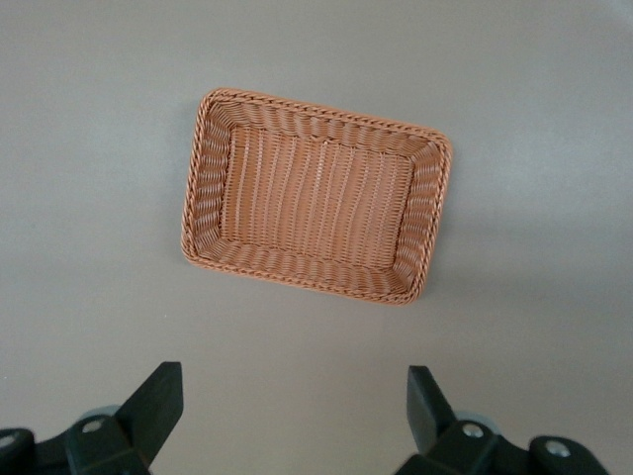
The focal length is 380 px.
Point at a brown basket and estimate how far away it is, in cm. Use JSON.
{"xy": [315, 197], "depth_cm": 58.1}
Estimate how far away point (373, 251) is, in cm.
59.1
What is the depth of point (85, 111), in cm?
57.6
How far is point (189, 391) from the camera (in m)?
0.635
